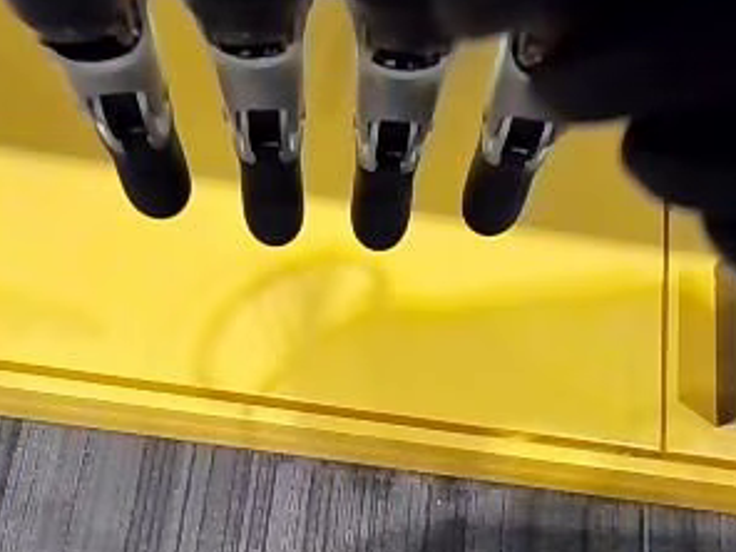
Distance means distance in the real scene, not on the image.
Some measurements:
Work out how far the spot at pixel [719, 222] is from the spot at pixel [247, 100]. -> 3.7 inches
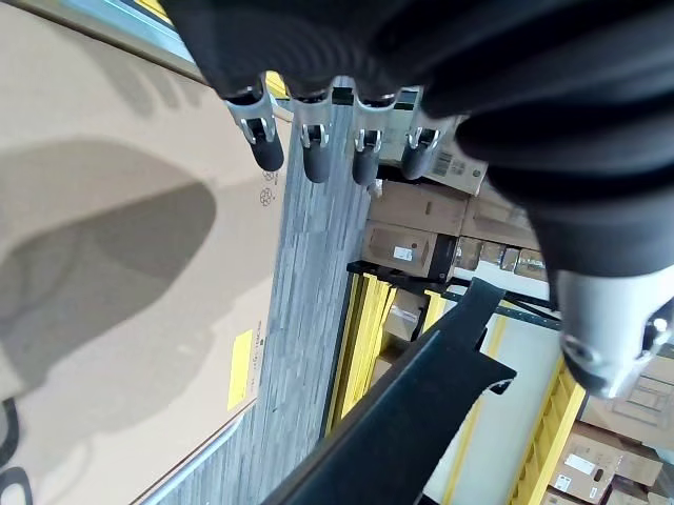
Work out how far the spot at pixel [63, 29] is from the spot at pixel [134, 376]. -> 10.2 inches
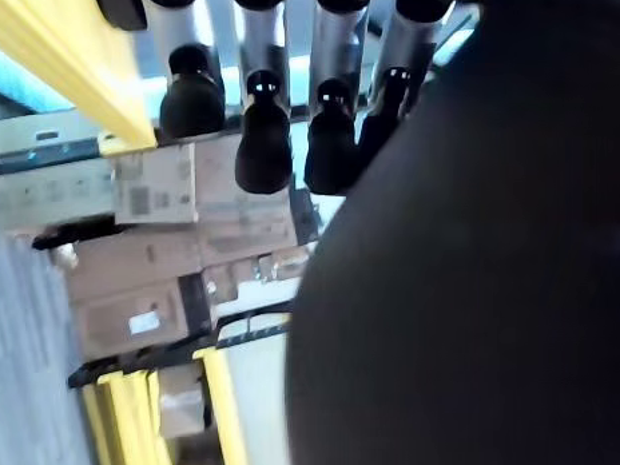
Work out how far the spot at pixel [489, 99] is from the spot at pixel [269, 78]. -> 3.0 inches
